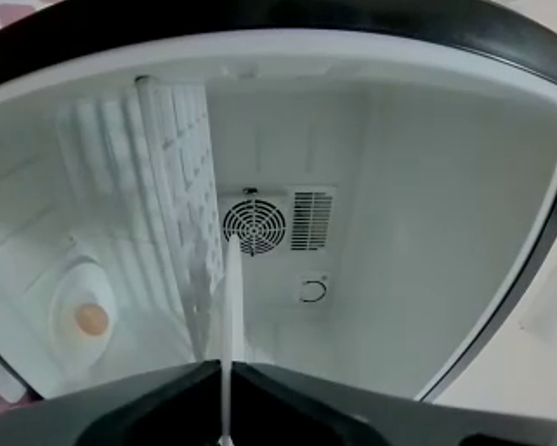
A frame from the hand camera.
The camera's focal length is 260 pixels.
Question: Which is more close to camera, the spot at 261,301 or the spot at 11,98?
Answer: That's the spot at 11,98.

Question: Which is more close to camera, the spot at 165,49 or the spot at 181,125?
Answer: That's the spot at 165,49.

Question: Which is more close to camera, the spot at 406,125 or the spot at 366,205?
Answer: That's the spot at 406,125.

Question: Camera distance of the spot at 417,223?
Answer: Depth: 217 millimetres.

